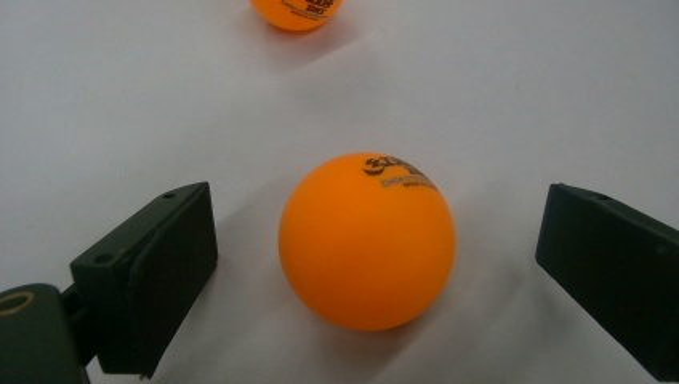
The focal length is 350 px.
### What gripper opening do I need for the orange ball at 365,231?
3.7cm

